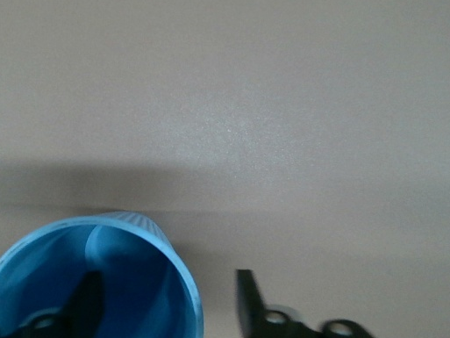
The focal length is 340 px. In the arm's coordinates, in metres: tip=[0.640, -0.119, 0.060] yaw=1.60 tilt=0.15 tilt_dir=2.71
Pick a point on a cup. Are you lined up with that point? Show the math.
Cup: at (146, 269)
Spot straight below the gripper: (168, 256)
Gap right in the image ≈ -0.013 m
Gap up in the image ≈ -0.009 m
Image right, in the arm's axes = (cos(yaw), sin(yaw)) = (cos(1.60), sin(1.60)) = (-0.029, 1.000)
Image up, in the arm's axes = (-sin(yaw), cos(yaw)) = (-1.000, -0.029)
Move = gap right × image right + gap up × image up = -0.013 × (-0.029, 1.000) + (-0.009) × (-1.000, -0.029) = (0.009, -0.013) m
New position = tip + move = (0.640, -0.119) + (0.009, -0.013) = (0.649, -0.132) m
Length of the move = √(0.009² + (-0.013)²) = 0.016 m
Lined up (within 0.02 m)? 0.016 < 0.02, so yes
